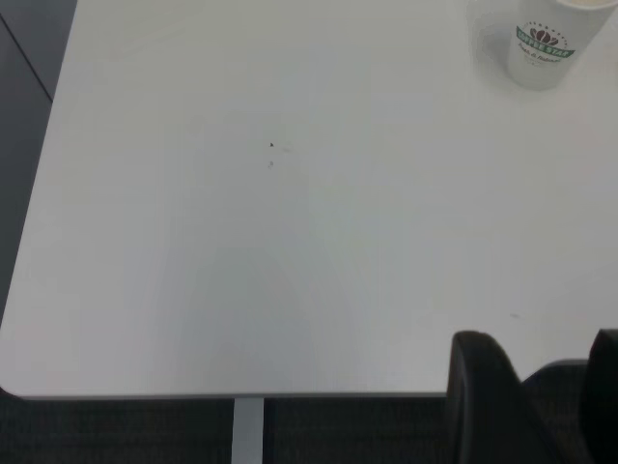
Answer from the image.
Operator: Range to the cup at (542, 41) in cm?
Robot: 55.2
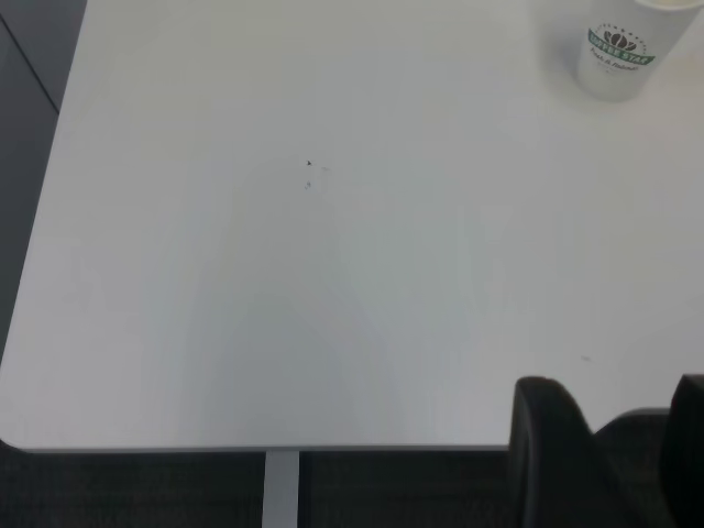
Operator: Range to point (105, 32) in cm?
Robot: 63.7
